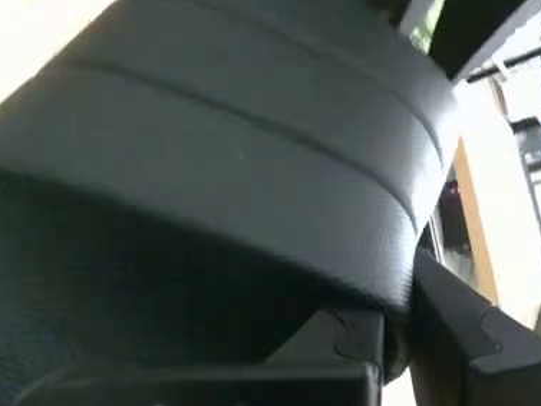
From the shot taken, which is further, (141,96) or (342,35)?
(342,35)

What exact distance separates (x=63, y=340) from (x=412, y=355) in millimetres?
59

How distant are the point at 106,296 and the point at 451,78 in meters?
0.111

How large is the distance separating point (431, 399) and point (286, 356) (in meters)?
0.029

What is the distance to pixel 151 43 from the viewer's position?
101 millimetres

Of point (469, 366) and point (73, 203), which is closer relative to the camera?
point (469, 366)

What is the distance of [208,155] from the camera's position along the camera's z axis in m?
0.089

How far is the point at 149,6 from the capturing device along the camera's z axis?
107 millimetres

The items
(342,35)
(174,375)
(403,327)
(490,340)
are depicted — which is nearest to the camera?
(174,375)

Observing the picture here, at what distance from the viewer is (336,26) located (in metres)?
0.115

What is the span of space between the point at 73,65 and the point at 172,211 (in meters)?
0.039

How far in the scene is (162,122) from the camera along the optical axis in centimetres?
9.1

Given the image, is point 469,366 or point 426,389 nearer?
point 469,366

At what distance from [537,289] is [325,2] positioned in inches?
13.85

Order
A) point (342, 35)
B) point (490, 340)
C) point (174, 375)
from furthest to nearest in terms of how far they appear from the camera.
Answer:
point (342, 35) > point (490, 340) > point (174, 375)

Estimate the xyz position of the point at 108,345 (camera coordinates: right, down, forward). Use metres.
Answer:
(-0.026, 0.024, 0.084)

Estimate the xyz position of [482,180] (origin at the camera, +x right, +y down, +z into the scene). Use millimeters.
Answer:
(162, -17, 337)

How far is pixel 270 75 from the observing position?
10.3 centimetres

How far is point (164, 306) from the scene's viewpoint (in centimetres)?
8.5

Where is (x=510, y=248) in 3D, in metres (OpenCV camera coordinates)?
(0.188, 0.037, 0.343)

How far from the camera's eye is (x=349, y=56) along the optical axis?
0.112 meters

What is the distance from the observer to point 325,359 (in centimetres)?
6.0
